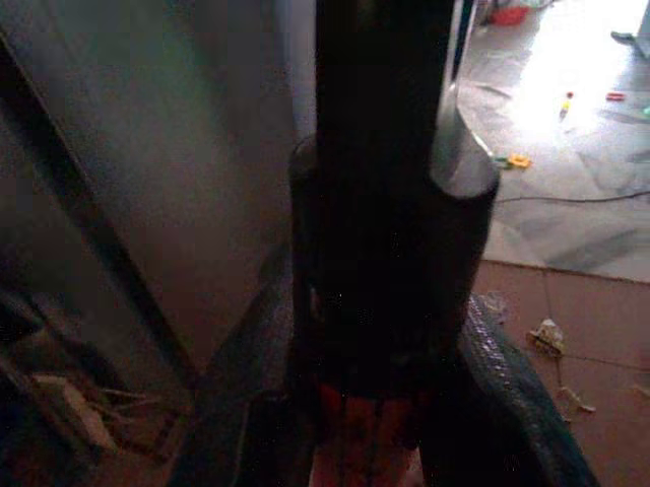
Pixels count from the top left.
**What's the camera's distance to the red shaft located at (356,438)?**
0.070 m

**What's the camera's distance to point (613,306)?**
0.975 m

**What's the camera's distance to point (354,432)?**
0.070 m

